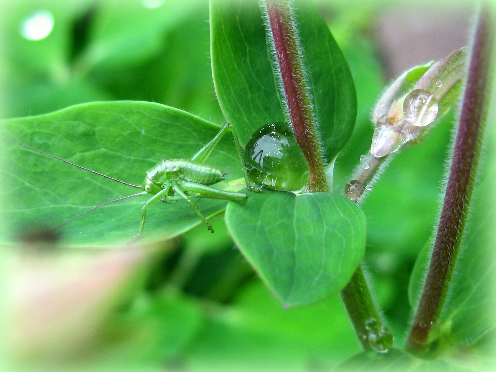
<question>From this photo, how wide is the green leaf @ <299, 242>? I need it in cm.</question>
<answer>1.6 cm.</answer>
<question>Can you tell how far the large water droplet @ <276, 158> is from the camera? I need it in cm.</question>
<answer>7.5 cm.</answer>
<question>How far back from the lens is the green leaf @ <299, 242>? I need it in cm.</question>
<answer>6.5 cm.</answer>
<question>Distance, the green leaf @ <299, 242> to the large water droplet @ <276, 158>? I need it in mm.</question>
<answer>14 mm.</answer>
